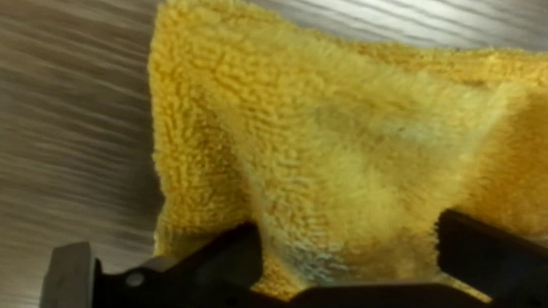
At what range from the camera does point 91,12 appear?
11.3cm

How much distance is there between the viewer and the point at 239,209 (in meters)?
0.13

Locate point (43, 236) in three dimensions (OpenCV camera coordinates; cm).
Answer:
(-8.3, 3.0, 13.1)

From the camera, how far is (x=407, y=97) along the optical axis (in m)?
0.11

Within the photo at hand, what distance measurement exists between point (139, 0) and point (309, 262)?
0.10 metres

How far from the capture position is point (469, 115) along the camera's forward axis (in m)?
0.12

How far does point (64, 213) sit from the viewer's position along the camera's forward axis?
129mm

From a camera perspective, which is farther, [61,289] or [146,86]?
[146,86]

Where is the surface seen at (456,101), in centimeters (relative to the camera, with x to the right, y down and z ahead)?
(5.9, -1.7, 12.0)

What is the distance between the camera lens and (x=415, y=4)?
4.77 inches

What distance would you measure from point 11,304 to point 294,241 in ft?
0.36

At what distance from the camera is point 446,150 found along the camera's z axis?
0.13 metres

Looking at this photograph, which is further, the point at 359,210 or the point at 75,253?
the point at 359,210

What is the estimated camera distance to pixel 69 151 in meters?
0.12

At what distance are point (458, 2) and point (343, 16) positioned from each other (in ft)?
0.13

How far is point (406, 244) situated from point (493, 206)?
34mm

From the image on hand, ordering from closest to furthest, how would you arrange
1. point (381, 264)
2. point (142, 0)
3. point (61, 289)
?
point (61, 289) < point (142, 0) < point (381, 264)
